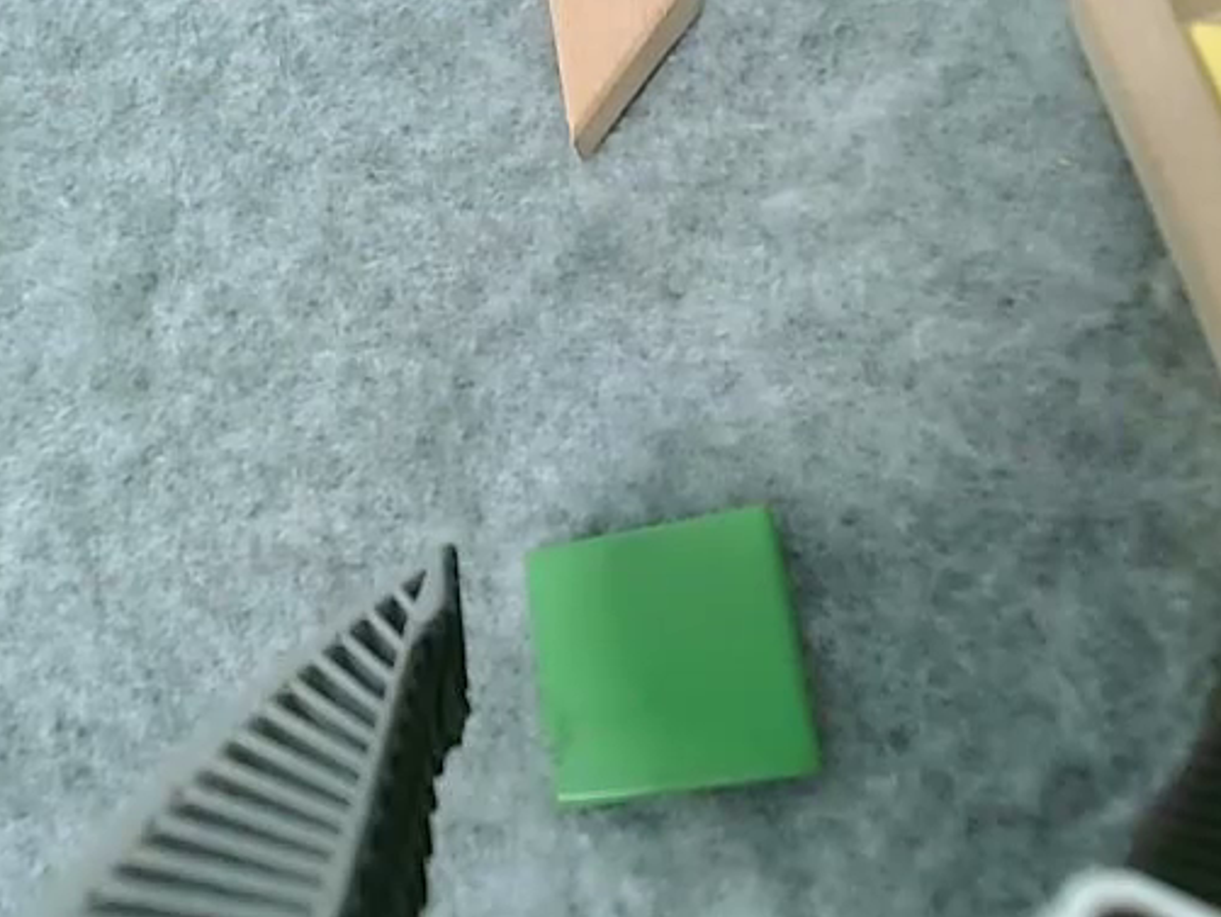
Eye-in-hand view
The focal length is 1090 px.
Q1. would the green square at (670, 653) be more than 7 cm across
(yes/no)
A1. No

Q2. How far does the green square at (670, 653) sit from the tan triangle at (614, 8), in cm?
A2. That's roughly 10.3 cm.

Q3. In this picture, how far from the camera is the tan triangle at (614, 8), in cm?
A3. Maybe 17.8 cm.

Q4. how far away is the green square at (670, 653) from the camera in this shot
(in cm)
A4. Roughly 14.5 cm.

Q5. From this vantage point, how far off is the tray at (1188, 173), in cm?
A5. It's 14.0 cm away.

